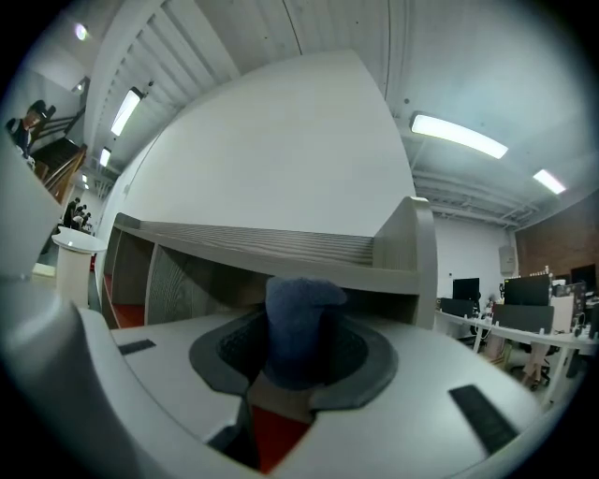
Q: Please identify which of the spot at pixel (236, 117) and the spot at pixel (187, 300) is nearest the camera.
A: spot at pixel (187, 300)
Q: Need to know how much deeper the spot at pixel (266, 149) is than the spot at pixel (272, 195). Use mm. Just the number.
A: 51
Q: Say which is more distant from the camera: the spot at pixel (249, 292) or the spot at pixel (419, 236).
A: spot at pixel (249, 292)
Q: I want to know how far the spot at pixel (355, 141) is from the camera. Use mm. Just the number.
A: 266
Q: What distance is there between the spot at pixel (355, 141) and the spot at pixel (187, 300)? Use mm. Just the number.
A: 433
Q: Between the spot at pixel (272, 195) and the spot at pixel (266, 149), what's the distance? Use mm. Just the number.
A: 152
